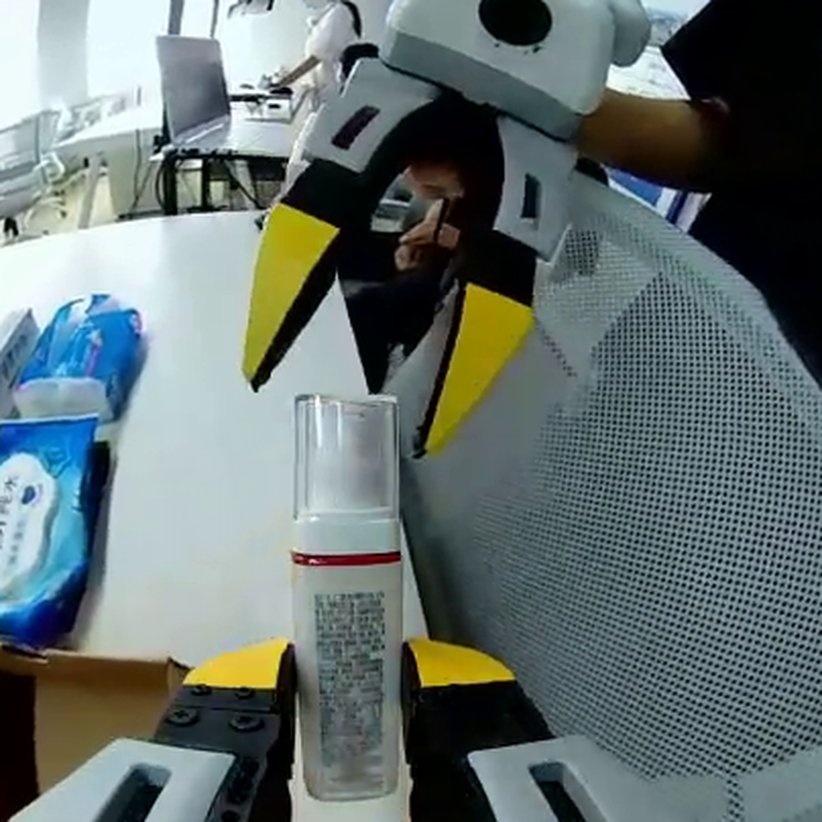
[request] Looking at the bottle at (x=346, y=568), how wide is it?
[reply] around 2.7 cm
